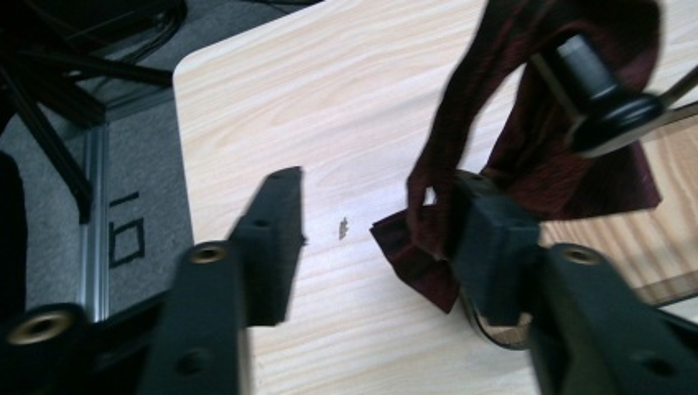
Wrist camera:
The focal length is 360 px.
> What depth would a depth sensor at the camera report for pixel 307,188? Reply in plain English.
Estimated at 27.2 cm.
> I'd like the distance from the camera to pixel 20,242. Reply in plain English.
107.6 cm from the camera.
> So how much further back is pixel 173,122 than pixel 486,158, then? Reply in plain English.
Looks like 91.3 cm.
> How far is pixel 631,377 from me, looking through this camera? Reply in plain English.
Estimated at 4.9 cm.
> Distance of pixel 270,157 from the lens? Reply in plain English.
About 28.8 cm.
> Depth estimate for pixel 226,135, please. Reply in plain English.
It's roughly 30.4 cm from the lens.
